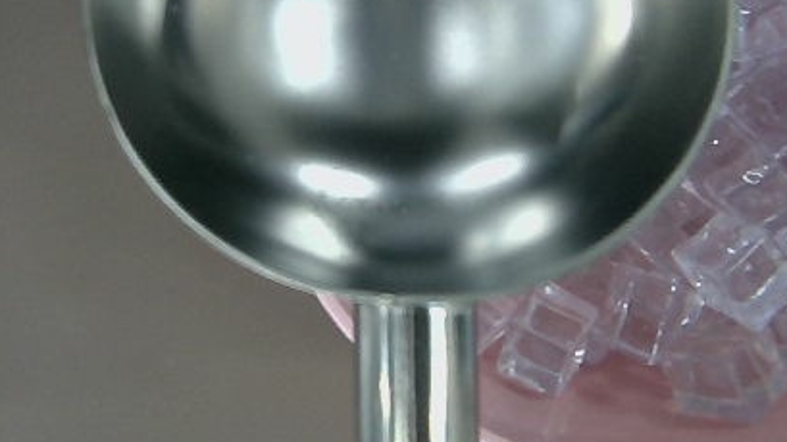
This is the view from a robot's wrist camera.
Which way, right or left, is the correct direction to pan the camera to centre the ice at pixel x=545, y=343? Answer: right
If we cropped this photo down to only its left half, would the ice still be in it? Answer: no
